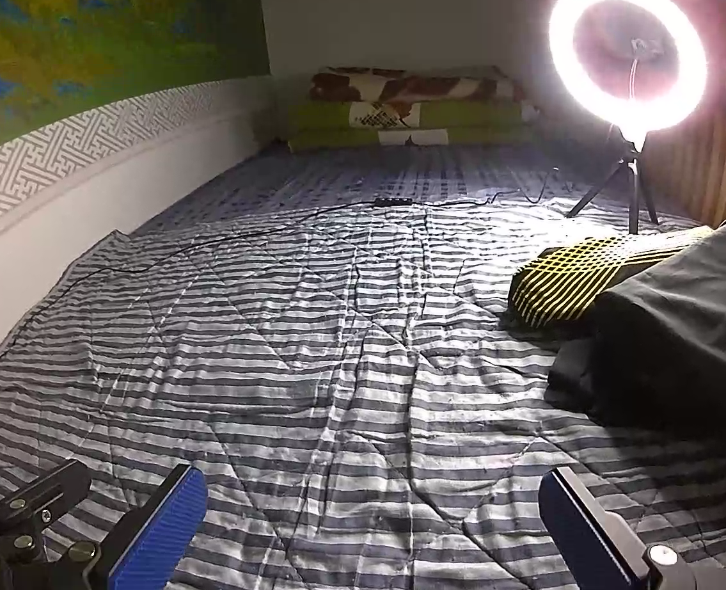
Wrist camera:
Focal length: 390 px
[request] Depth estimate for the black-and-yellow patterned cloth at pixel (x=575, y=276), please. Use centimetres. Don't guess: give "not visible" if it isn't shown.
[reply] Somewhere near 36.3 centimetres.
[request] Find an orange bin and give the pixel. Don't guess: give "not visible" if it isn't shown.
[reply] not visible
[request] Can you tell me which is farther away, the surface at (x=551, y=359) or the surface at (x=85, y=525)?
[reply] The surface at (x=551, y=359), it's more distant.
